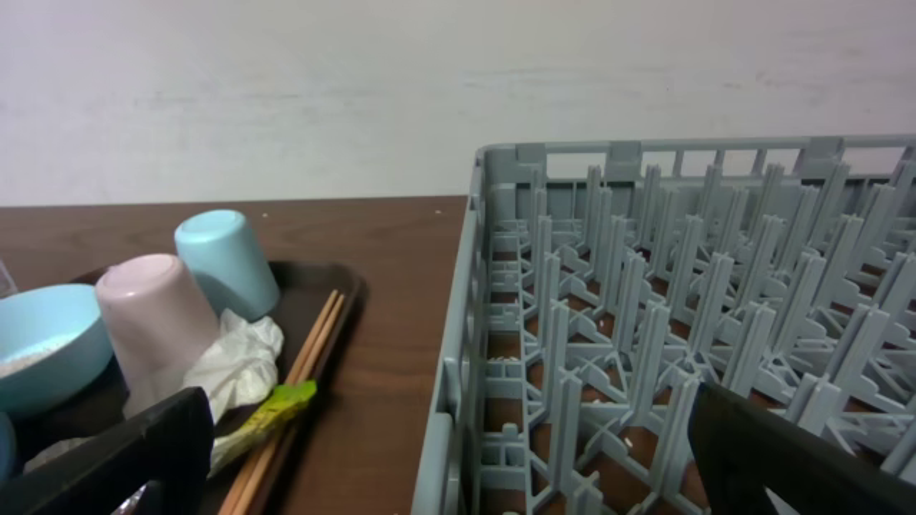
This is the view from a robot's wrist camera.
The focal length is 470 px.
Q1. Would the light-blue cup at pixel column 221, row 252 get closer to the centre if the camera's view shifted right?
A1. No.

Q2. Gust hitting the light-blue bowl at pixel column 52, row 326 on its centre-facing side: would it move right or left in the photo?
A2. Left.

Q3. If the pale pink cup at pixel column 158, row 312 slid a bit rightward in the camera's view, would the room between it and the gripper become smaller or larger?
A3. Smaller.

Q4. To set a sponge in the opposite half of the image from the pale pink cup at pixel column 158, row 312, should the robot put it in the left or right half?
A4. Right.

